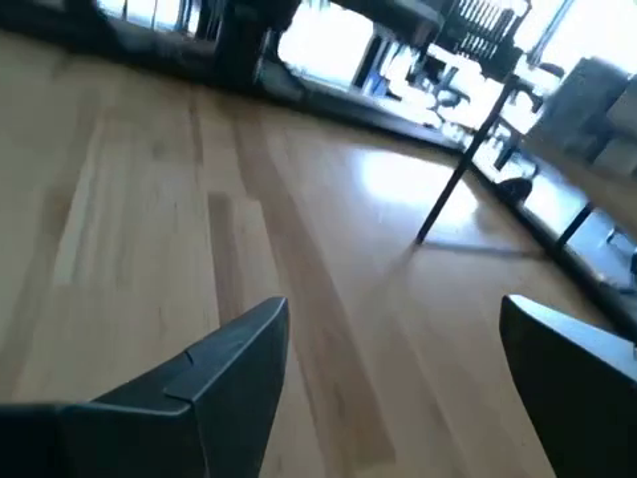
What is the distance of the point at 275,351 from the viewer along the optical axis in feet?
0.304

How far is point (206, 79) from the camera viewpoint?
20.70 inches

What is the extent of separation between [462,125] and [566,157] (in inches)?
19.98

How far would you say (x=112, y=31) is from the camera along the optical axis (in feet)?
1.585

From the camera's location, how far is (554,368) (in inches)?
3.07

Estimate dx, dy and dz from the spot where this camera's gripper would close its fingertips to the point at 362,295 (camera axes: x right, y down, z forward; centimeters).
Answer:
(1.3, 2.4, 21.8)

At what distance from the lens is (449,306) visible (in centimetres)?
35.4

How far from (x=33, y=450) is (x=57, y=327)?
0.705 ft

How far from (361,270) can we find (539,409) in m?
0.268

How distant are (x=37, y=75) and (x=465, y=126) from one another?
63.3cm

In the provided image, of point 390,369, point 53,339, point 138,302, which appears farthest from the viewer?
point 390,369

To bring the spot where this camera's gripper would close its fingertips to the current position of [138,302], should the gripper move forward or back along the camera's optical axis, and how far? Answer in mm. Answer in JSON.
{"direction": "forward", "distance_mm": 144}

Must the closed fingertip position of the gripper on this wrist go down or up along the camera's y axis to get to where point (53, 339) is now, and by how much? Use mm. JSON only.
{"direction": "down", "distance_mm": 30}

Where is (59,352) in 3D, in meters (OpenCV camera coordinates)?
(-0.121, 0.053, 0.213)

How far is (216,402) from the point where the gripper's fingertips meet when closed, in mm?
55

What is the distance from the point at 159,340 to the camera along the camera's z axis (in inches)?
9.31

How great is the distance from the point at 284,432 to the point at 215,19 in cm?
48.7

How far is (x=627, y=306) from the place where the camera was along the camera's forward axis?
1.401ft

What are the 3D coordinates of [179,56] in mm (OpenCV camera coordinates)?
(-159, -211, 513)

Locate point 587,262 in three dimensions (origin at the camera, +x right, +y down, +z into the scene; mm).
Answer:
(314, 27, 474)

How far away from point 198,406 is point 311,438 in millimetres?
179

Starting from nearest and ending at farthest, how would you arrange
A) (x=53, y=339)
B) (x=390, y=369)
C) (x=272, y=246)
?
1. (x=53, y=339)
2. (x=390, y=369)
3. (x=272, y=246)

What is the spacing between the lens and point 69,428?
0.038 m

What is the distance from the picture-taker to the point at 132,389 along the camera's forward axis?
6.4cm

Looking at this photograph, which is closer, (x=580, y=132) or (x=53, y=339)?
(x=53, y=339)

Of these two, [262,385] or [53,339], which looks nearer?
[262,385]

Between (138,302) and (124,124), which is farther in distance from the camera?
(124,124)
